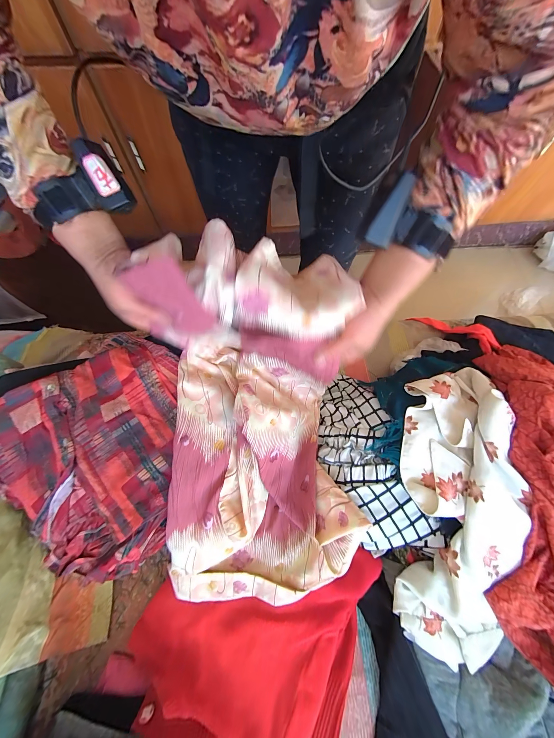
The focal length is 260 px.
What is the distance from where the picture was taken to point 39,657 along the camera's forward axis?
335mm

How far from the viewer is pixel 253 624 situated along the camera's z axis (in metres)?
0.353

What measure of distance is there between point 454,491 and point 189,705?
41.1 cm

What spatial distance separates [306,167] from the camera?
379 millimetres

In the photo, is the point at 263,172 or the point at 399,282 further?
the point at 263,172

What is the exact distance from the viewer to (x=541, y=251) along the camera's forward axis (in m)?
1.194

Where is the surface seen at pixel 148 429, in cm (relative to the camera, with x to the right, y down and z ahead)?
(-17.8, 8.4, 36.3)

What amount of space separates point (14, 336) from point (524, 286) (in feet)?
6.005

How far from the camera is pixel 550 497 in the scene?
0.315m

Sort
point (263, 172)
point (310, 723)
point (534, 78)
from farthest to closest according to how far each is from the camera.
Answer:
point (263, 172) > point (310, 723) > point (534, 78)

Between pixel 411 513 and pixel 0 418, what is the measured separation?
57.2 cm

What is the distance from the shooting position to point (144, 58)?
0.213 m

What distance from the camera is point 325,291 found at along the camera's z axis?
31.5cm

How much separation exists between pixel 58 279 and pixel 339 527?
85.8 centimetres

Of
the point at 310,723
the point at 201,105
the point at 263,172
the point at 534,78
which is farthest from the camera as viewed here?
the point at 263,172

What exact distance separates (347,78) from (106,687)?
0.719m

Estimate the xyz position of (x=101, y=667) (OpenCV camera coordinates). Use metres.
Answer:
(-0.249, 0.425, 0.371)

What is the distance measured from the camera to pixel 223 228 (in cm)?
32.2

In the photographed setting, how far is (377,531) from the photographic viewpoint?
1.172 feet

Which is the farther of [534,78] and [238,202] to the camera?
[238,202]

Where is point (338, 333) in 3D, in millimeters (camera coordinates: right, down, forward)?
(76, -45, 323)

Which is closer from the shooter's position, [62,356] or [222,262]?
[222,262]

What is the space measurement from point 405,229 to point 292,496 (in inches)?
15.09
